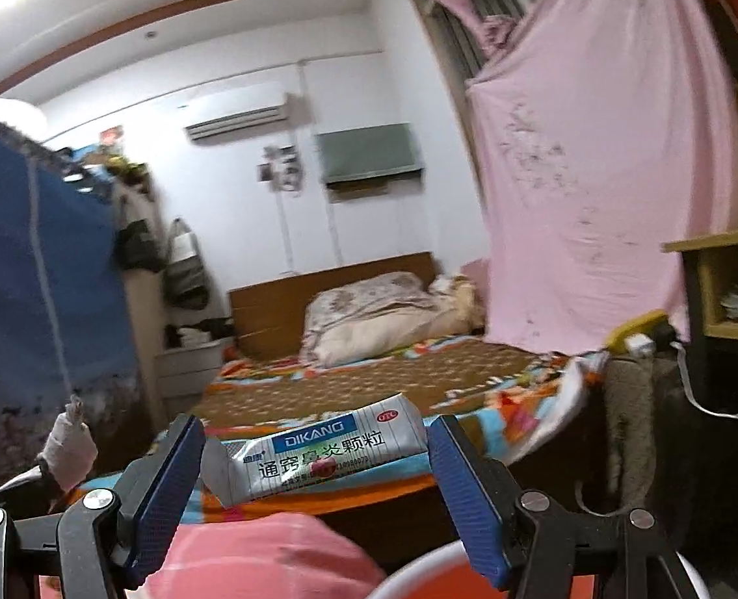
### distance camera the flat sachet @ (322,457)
Depth: 11.9 cm.

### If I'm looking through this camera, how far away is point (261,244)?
Depth: 271.5 cm.

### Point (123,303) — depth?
Approximately 178.9 cm.

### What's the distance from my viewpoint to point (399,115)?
Estimated at 287.7 cm.

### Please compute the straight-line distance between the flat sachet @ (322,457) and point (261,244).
That's roughly 273.2 cm.

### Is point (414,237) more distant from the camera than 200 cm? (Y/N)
Y

